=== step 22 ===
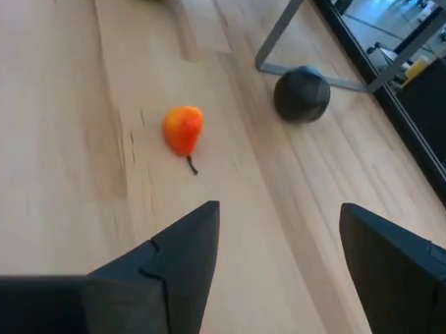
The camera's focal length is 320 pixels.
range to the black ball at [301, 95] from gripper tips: 0.216 m
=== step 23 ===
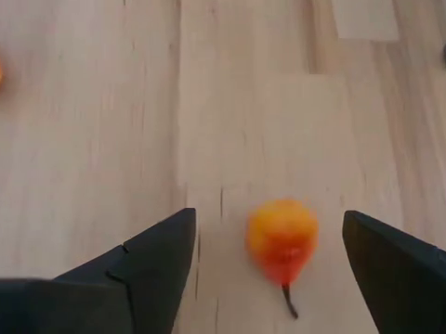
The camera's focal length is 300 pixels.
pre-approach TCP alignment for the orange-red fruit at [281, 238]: right: 0.003 m and down: 0.009 m
